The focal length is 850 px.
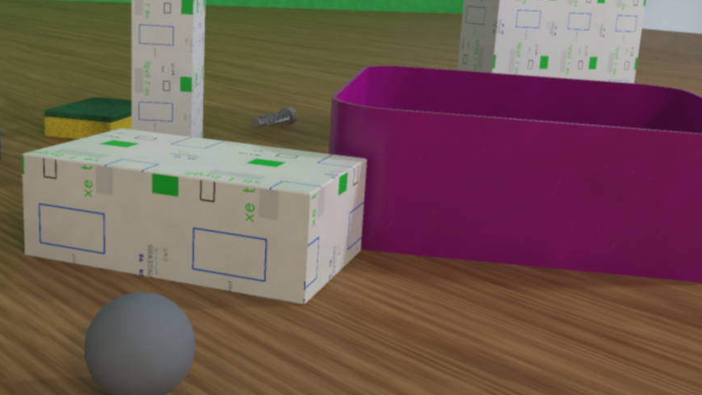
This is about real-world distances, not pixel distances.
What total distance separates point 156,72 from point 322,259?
0.23m

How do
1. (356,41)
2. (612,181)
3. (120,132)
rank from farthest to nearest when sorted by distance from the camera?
(356,41)
(120,132)
(612,181)

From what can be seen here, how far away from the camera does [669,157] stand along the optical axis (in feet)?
1.56

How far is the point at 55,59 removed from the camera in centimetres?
140.8

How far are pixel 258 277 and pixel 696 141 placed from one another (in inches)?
9.99

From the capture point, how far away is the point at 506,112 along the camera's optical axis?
29.66 inches

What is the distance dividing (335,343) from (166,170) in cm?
13.0

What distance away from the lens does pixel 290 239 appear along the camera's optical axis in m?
0.41

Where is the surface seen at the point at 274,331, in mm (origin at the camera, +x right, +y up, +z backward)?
(-35, -61, -383)

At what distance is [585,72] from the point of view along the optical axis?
848mm

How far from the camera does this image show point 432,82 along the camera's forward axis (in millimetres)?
755

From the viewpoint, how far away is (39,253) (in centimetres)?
45.7

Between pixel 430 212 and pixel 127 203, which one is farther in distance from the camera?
pixel 430 212

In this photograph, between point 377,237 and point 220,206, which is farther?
point 377,237

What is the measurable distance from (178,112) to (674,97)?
412 millimetres

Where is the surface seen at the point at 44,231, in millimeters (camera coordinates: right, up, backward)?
(-164, -18, -453)

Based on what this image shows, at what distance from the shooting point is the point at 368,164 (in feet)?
1.63

